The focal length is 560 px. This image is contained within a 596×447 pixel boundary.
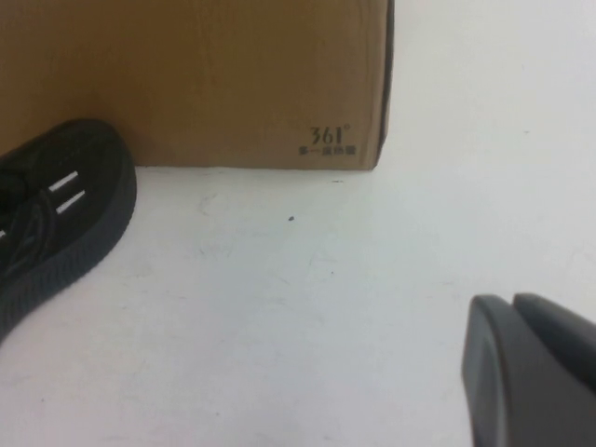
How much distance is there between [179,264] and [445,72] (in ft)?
1.071

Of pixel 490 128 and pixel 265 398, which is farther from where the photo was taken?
pixel 490 128

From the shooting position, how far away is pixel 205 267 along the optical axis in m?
0.341

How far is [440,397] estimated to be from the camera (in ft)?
0.873

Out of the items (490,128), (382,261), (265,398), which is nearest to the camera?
(265,398)

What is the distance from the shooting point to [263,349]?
29.1cm

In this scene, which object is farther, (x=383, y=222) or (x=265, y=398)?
(x=383, y=222)

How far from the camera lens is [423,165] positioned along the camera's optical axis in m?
0.414

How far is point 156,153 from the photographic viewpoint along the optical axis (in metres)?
0.395

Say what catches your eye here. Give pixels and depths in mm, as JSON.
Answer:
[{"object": "box wall", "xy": [234, 84], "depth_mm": 348}]

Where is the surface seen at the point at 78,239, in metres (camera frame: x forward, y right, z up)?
(0.327, -0.123, -0.006)

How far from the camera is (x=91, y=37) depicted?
32.6 centimetres

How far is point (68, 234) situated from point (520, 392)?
29.5cm

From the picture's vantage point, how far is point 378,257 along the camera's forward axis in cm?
34.2

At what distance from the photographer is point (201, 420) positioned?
26.0 cm

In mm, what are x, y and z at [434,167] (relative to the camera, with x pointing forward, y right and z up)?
(412, 106, 46)

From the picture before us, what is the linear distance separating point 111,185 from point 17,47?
96 millimetres

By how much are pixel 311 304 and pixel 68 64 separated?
0.205 metres
